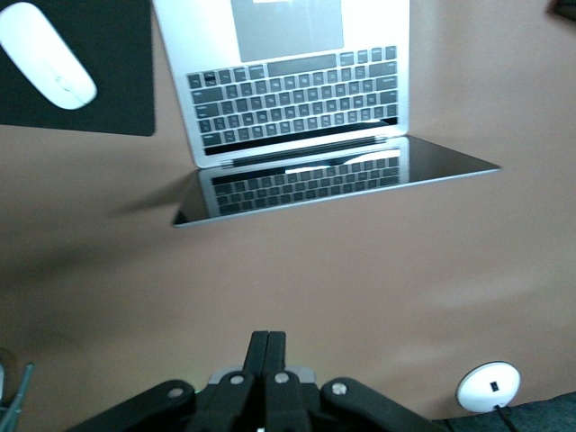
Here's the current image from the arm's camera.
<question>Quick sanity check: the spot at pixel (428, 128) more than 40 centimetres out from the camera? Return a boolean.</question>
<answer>True</answer>
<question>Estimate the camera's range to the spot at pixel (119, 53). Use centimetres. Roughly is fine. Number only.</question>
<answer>41</answer>
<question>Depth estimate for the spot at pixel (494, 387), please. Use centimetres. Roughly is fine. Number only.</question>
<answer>76</answer>
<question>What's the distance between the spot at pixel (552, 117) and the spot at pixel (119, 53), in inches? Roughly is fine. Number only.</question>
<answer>24</answer>
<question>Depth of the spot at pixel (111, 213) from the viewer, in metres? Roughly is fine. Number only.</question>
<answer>0.49</answer>
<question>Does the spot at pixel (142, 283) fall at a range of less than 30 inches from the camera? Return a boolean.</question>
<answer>True</answer>
